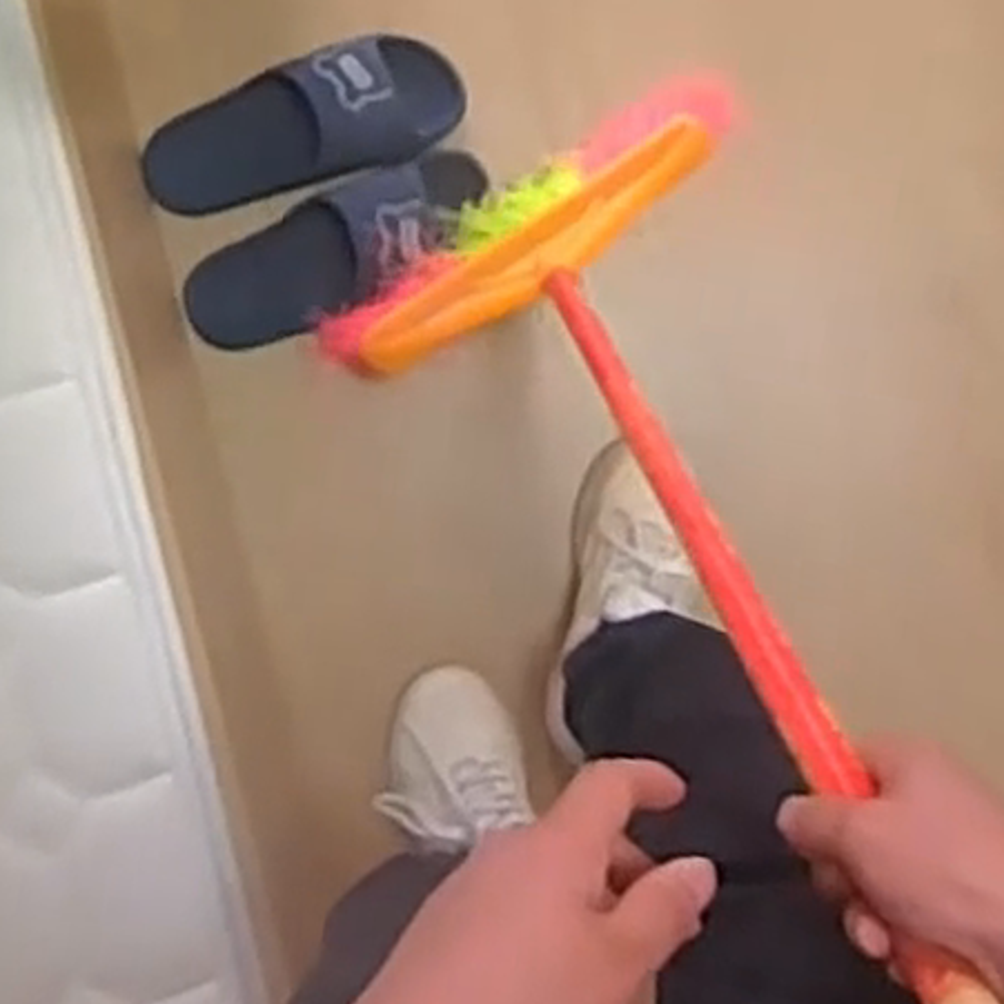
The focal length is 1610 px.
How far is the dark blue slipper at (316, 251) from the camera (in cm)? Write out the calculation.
Edges: (193, 333), (478, 161)
Actual span across the line of sight ≈ 29.0 cm
Apparent span = √((478 - 193)² + (333 - 161)²) = 333 px
Distance = focal length · actual span / apparent span = 1610 · 29.0 / 333 = 140.2 cm
